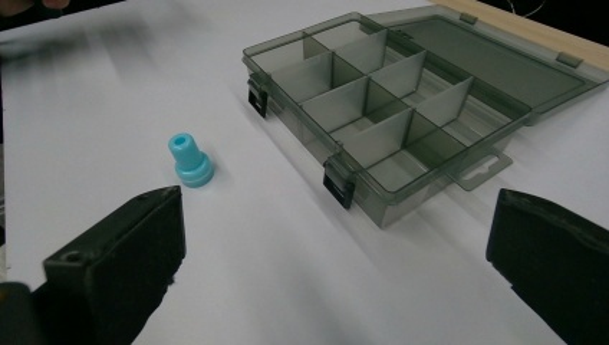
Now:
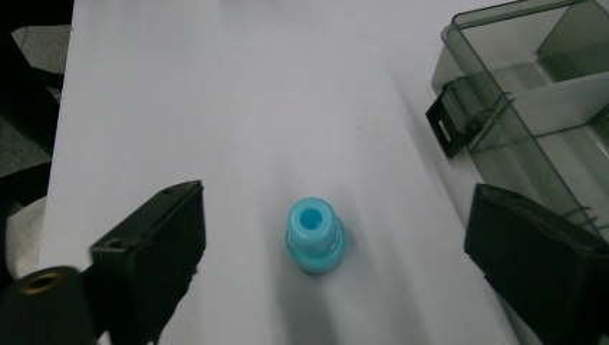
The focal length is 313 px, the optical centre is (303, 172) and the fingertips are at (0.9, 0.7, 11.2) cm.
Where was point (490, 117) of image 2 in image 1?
[267, 88]
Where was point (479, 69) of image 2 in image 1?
[259, 70]
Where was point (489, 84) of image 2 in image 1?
[261, 72]
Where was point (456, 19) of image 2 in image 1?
[245, 51]
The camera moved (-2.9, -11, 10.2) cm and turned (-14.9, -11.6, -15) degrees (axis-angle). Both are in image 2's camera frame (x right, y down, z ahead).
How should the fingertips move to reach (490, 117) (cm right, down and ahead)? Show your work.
In image 1: (267, 88)
Lens distortion: small
Corrected for the turn = (267, 88) rotated by (14.9, 11.6, 15) degrees = (367, -7)
Disparity in y = -7 − 117 = -124 px
Pixels from centre = -7 − 172 = -179 px
Depth = (focal length × move down − pixels from centre × move ahead) ÷ disparity = (313 × (-11) − (-179) × 10.2) ÷ (-124) = (-3443 − (-1825.8)) ÷ (-124) = -1617.2 ÷ (-124) = 13.0 cm
Right of the camera = (x − centre x) × depth ÷ focal length = (490 − 303) × 13.0 ÷ 313 = 7.8 cm
Down from the camera = (y − centre y) × depth ÷ focal length = (117 − 172) × 13.0 ÷ 313 = -2.3 cm
From the fingertips = (right, down, depth) − fingertips = (7.8, -2.3, 13.0) − (0.9, 0.7, 11.2) = (6.9, -3.0, 1.8) cm
Between the fingers? no
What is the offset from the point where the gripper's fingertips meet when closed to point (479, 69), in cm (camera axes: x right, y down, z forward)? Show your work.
In image 1: (259, 70)
Lens distortion: small
Corrected for the turn = (259, 70) rotated by (14.9, 11.6, 15) degrees = (364, -31)
Disparity in x = 364 − 479 = -115 px
Pixels from centre = 364 − 303 = 61 px
Depth = (focal length × move right − pixels from centre × move ahead) ÷ disparity = (313 × (-2.9) − 61 × 10.2) ÷ (-115) = (-907.7 − 622.2) ÷ (-115) = -1529.9 ÷ (-115) = 13.3 cm
Right of the camera = (x − centre x) × depth ÷ focal length = (479 − 303) × 13.3 ÷ 313 = 7.5 cm
Down from the camera = (y − centre y) × depth ÷ focal length = (69 − 172) × 13.3 ÷ 313 = -4.4 cm
From the fingertips = (right, down, depth) − fingertips = (7.5, -4.4, 13.3) − (0.9, 0.7, 11.2) = (6.6, -5.1, 2.1) cm
Between the fingers? no
